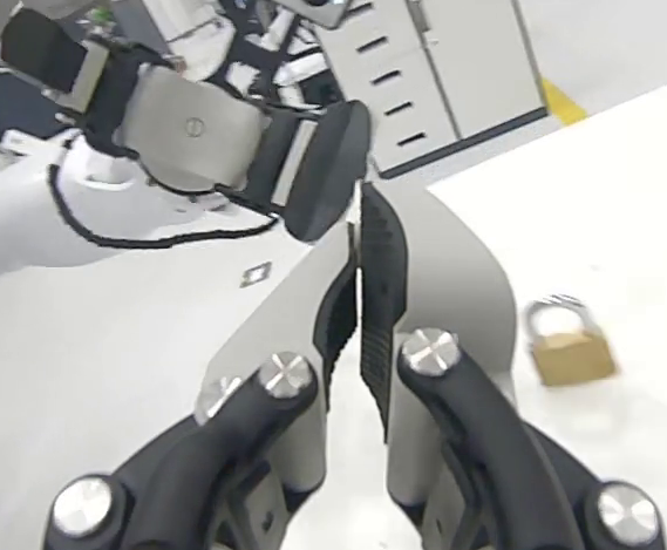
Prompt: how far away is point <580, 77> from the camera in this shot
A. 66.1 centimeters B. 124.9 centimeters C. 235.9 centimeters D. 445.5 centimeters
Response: C

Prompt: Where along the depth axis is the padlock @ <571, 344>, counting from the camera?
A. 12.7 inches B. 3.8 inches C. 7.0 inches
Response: A

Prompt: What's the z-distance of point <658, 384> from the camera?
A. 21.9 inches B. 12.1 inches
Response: B

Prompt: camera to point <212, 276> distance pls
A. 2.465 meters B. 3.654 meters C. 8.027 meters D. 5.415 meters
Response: A

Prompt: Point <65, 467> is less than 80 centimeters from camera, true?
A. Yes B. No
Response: B

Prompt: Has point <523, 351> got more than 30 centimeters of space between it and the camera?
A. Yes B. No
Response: A

